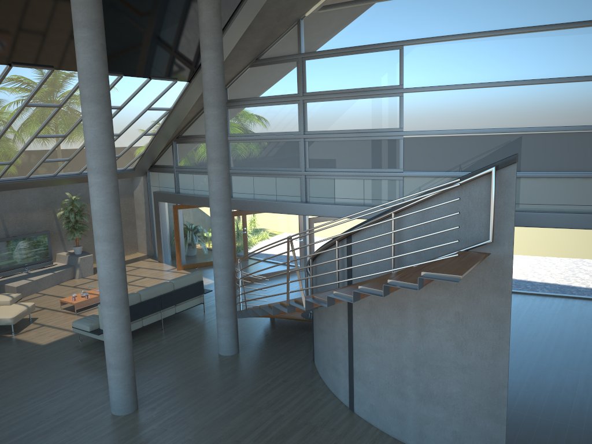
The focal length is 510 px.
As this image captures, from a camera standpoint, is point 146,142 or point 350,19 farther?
point 146,142

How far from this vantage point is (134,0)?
8634 mm

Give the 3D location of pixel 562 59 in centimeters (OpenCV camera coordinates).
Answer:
(496, -303, 955)

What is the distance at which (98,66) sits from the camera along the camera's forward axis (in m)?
6.61

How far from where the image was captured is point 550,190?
9.99 m

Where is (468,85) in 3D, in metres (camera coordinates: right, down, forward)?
(3.45, -2.73, 10.24)

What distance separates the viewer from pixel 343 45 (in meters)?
11.4

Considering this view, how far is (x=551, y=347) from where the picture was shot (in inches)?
361

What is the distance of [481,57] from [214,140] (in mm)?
5572

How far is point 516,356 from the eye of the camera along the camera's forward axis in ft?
29.1

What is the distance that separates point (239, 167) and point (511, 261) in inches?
369

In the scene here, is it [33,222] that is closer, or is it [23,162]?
[23,162]

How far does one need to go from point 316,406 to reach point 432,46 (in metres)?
7.39

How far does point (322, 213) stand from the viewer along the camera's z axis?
1203 centimetres

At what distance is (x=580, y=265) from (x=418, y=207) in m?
10.9

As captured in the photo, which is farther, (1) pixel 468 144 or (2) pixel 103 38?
(1) pixel 468 144

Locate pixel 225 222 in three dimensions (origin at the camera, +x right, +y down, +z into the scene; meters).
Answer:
(-1.22, 0.02, 8.89)

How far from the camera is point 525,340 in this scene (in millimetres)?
9510

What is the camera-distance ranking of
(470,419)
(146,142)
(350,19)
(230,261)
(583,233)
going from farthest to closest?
(583,233), (146,142), (350,19), (230,261), (470,419)

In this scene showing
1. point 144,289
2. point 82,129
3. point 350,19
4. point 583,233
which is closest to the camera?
point 144,289

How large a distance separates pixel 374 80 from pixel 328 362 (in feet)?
20.7

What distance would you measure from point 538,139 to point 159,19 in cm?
753

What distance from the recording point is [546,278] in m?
13.2
